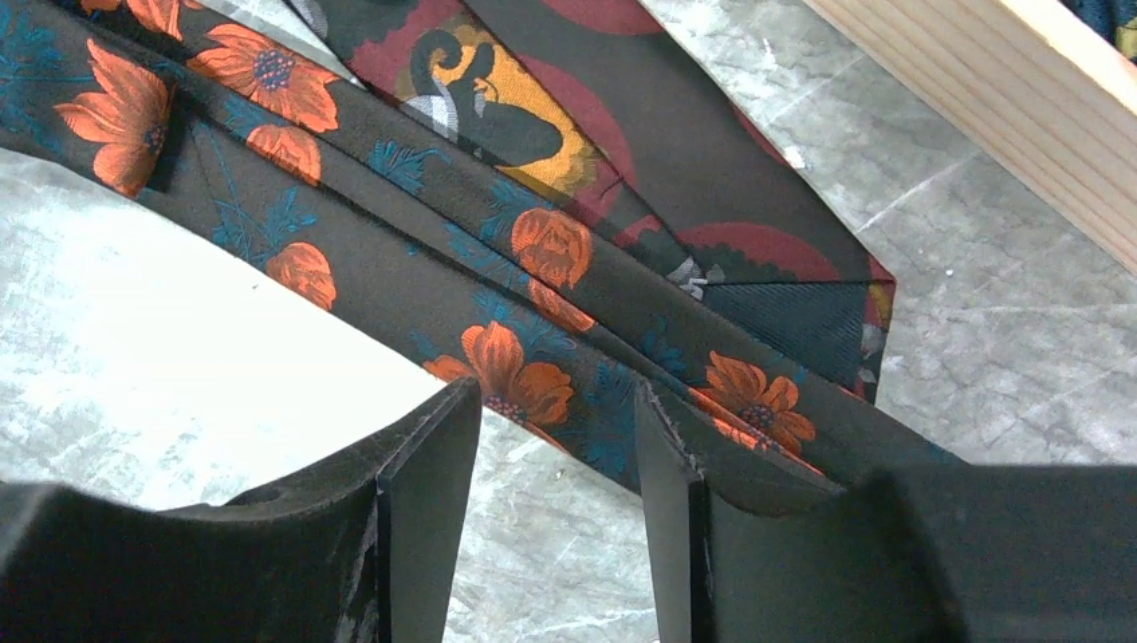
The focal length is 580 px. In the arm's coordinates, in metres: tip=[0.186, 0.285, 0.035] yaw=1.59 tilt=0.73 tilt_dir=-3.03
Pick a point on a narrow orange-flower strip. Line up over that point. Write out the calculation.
Narrow orange-flower strip: at (115, 117)
Going straight down, the gripper lands at: (561, 381)
Error right in the picture ≈ -0.116 m
Error up in the picture ≈ 0.070 m
Picture right, in the arm's axes = (cos(yaw), sin(yaw)) = (cos(1.59), sin(1.59)) = (-0.019, 1.000)
Picture up, in the arm's axes = (-sin(yaw), cos(yaw)) = (-1.000, -0.019)
Move = error right * picture right + error up * picture up = -0.116 * (-0.019, 1.000) + 0.070 * (-1.000, -0.019) = (-0.068, -0.117) m
Goal = tip + move = (0.186, 0.285) + (-0.068, -0.117) = (0.118, 0.168) m
Distance to move = sqrt((-0.068)^2 + (-0.117)^2) = 0.135 m
Lined up before the move (within 0.02 m)? 0.135 >= 0.02, so no
